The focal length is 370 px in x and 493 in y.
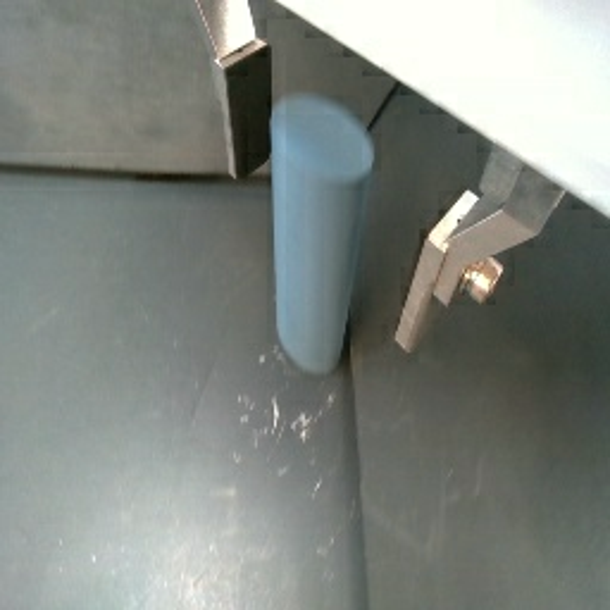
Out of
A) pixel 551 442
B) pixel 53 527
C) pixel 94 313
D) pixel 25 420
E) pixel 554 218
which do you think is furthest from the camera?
pixel 94 313

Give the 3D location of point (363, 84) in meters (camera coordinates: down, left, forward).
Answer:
(-0.112, -0.044, 0.249)

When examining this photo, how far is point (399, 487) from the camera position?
0.499 ft

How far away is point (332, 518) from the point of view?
17.0cm

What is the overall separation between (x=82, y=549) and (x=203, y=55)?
22.6 cm

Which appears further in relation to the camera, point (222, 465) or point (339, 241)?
point (222, 465)

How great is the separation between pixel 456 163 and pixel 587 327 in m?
0.091

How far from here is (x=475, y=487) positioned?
132 mm

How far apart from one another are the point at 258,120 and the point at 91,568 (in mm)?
156

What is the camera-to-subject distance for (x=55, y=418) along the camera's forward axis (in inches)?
7.40

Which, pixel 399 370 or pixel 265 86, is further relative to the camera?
pixel 399 370

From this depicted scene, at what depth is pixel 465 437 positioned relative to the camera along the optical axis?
0.140 metres

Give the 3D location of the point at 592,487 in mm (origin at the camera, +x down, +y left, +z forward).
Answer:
(40, -87, 110)

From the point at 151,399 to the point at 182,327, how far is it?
3.5 cm

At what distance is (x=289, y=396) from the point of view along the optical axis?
0.196m

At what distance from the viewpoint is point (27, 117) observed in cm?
25.8

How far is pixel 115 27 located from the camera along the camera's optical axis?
0.246 m

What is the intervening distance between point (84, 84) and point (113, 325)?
135mm

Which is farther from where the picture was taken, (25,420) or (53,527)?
(25,420)

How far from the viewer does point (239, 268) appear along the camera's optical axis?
23.5 cm

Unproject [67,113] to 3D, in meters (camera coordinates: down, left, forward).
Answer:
(-0.102, 0.160, 0.257)

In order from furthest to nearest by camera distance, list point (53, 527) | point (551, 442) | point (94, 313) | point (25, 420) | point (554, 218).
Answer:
point (94, 313) > point (25, 420) > point (53, 527) > point (554, 218) > point (551, 442)

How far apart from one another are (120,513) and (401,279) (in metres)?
0.157
